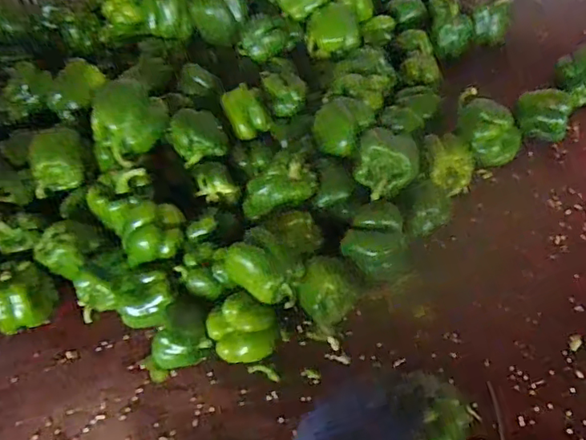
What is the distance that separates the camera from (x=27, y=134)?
856mm

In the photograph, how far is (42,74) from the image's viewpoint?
0.910 metres

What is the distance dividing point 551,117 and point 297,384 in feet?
1.590

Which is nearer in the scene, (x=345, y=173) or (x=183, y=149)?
(x=345, y=173)

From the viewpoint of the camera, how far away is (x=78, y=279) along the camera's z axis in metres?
0.655

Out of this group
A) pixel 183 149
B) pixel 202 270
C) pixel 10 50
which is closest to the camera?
pixel 202 270

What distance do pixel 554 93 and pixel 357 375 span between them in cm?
45.8

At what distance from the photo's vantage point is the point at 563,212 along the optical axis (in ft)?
2.043

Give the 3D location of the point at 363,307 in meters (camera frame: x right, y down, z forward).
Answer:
(0.080, 0.098, 0.577)

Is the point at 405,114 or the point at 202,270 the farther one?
the point at 405,114

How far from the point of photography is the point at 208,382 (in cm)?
57.7

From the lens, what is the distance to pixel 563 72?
727 millimetres

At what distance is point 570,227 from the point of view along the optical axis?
60.8cm

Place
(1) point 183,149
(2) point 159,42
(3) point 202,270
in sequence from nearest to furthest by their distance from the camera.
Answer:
1. (3) point 202,270
2. (1) point 183,149
3. (2) point 159,42

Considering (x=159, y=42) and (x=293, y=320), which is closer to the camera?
(x=293, y=320)

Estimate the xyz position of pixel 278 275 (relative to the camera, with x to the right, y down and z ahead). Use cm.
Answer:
(-1.3, 5.8, 54.4)

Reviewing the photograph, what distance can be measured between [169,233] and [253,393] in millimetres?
209

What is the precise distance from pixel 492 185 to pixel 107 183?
501 mm

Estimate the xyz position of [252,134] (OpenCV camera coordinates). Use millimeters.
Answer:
(-53, -117, 739)

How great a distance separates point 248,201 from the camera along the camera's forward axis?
0.655 metres

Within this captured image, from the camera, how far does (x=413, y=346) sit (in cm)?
55.1

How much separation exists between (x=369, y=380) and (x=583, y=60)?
1.821 ft

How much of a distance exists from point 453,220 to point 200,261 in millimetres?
317
